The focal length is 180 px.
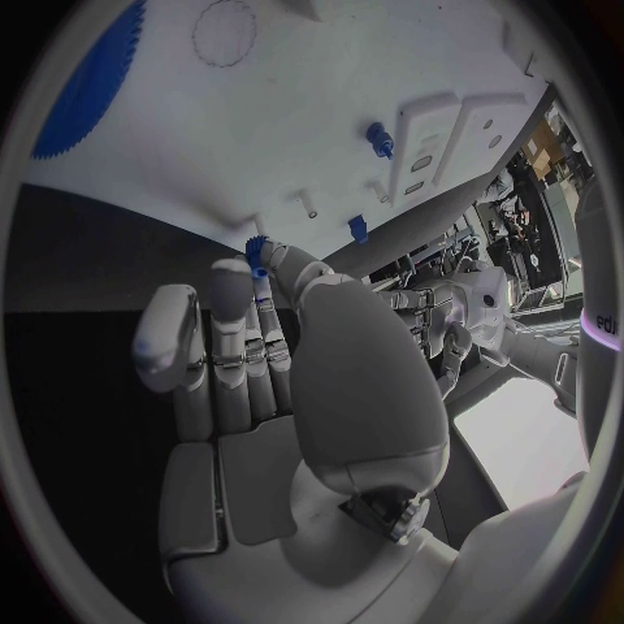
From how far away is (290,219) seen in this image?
0.486 ft

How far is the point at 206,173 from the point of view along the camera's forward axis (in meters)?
0.074

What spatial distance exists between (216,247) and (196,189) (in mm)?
64

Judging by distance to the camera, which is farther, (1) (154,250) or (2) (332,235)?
(2) (332,235)

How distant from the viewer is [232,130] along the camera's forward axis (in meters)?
0.061

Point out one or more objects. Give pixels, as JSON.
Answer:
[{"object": "blue gear", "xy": [92, 78]}]

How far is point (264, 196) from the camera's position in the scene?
0.111m

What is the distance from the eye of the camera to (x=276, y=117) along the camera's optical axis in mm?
65

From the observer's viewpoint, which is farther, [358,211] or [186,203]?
[358,211]

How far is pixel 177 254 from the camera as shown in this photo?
0.118 meters

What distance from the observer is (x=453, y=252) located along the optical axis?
46.10 inches

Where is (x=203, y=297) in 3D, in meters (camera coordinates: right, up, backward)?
(-0.136, 0.015, -0.204)

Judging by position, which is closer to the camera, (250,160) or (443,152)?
(250,160)

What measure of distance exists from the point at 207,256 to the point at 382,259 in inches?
17.56

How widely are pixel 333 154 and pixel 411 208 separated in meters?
0.204

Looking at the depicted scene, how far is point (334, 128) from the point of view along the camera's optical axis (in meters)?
0.081

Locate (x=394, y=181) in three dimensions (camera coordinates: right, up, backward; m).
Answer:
(0.085, 0.102, -0.141)

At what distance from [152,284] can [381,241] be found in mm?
364
